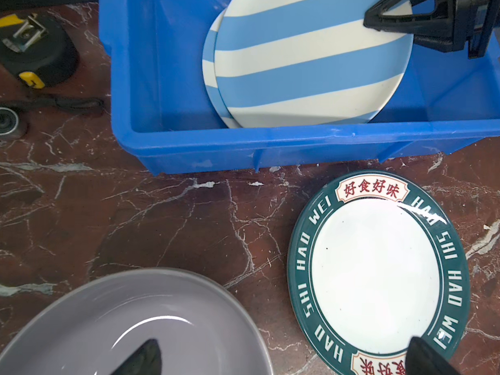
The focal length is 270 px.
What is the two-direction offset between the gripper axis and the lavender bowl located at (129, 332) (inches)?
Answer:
5.1 in to the left, then 4.5 in down.
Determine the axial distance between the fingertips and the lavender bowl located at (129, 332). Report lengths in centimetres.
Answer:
Approx. 9.9 cm.
